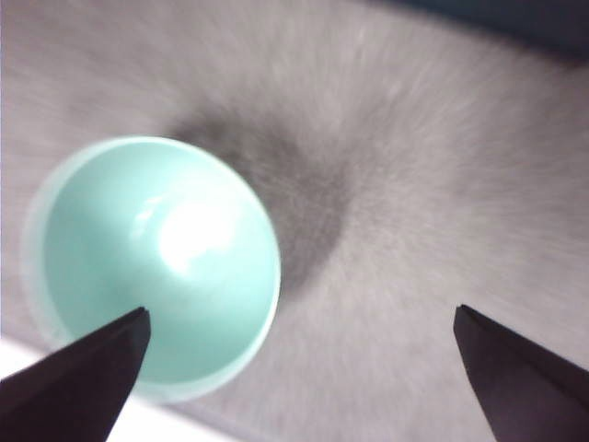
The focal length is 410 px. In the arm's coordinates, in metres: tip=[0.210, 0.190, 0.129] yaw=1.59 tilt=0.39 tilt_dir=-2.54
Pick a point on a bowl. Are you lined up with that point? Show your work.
Bowl: pixel (145, 221)
Going straight down, the gripper lands at: (346, 264)
Offset right in the picture ≈ -0.111 m
Offset up in the picture ≈ 0.022 m
Picture right, in the arm's axes = (cos(yaw), sin(yaw)) = (cos(1.59), sin(1.59)) = (-0.019, 1.000)
Picture up, in the arm's axes = (-sin(yaw), cos(yaw)) = (-1.000, -0.019)
Move = offset right × picture right + offset up × picture up = -0.111 × (-0.019, 1.000) + 0.022 × (-1.000, -0.019) = (-0.020, -0.111) m
Goal = tip + move = (0.210, 0.190) + (-0.020, -0.111) = (0.190, 0.079) m
Distance to move = √((-0.020)² + (-0.111)²) = 0.113 m
Lined up (within 0.02 m)? 0.113 ≥ 0.02, so no
